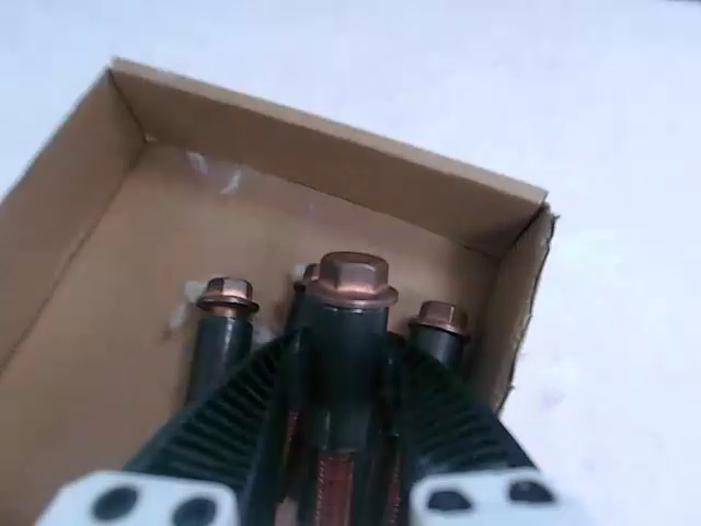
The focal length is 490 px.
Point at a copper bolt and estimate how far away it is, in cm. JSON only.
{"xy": [351, 281], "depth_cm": 12.1}
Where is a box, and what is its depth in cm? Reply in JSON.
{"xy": [330, 144], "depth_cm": 16.7}
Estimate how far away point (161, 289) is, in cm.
18.2
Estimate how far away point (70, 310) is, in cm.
18.1
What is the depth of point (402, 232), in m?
0.189
